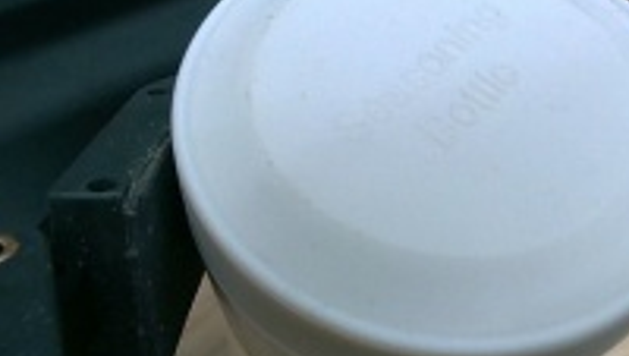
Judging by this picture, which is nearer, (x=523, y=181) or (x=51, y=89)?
(x=523, y=181)

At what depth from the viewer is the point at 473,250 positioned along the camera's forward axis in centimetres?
6.6

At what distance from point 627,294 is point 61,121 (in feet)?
0.751

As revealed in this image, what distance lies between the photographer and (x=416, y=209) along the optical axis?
6.8cm

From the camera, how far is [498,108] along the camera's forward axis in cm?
7.4

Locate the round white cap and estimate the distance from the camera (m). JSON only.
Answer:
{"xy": [441, 143], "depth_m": 0.072}

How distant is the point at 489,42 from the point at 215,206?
0.037 meters

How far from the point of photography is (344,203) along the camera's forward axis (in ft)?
0.226

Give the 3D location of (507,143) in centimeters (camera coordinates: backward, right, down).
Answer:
(-7.2, 2.1, -0.4)

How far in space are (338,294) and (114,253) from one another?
0.026m

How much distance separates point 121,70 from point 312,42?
0.205m

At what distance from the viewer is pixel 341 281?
0.214ft

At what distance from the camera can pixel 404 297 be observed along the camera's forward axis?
0.210 feet

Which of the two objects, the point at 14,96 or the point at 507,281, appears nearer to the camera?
the point at 507,281

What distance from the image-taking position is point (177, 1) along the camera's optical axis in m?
0.292

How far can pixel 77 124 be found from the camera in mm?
255

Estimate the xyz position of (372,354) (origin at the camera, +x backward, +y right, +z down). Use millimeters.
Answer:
(-64, 5, 16)
